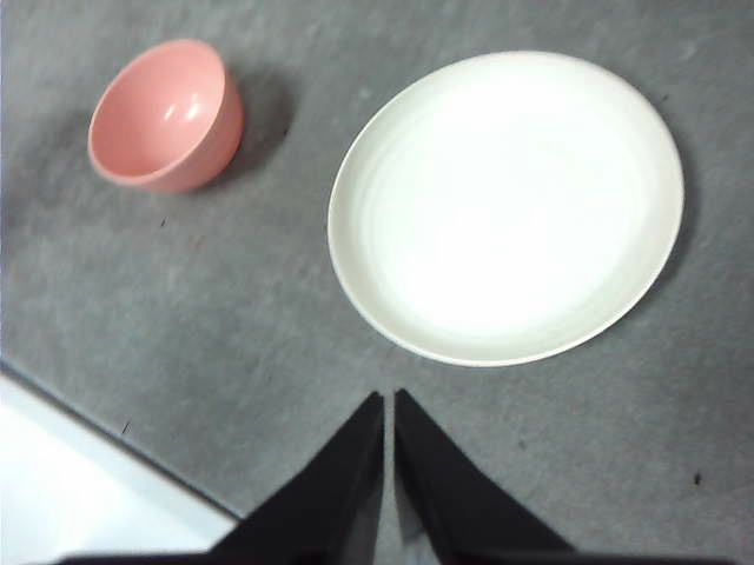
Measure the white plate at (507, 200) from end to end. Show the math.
Real size ≈ 20.0 cm
Edge pixels: (344, 289), (666, 128)
Apparent size = sqrt((666 - 344)^2 + (289 - 128)^2) = 360 px
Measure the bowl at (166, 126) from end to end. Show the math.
Real size ≈ 11.3 cm
Edge pixels: (99, 103), (242, 126)
Apparent size = sqrt((242 - 99)^2 + (126 - 103)^2) = 145 px
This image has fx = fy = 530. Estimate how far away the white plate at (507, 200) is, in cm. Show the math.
Depth = focal length * real size / apparent size = 530 * 20.0 / 360 = 29.4 cm
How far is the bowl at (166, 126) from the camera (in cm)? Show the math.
Depth = focal length * real size / apparent size = 530 * 11.3 / 145 = 41.3 cm
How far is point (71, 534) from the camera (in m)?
0.350
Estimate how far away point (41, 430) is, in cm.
38.6
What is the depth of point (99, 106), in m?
0.398
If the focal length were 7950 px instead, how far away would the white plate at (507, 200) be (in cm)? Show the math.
Depth = focal length * real size / apparent size = 7950 * 20.0 / 360 = 441.7 cm
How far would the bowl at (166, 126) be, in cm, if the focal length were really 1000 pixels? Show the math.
Depth = focal length * real size / apparent size = 1000 * 11.3 / 145 = 77.9 cm
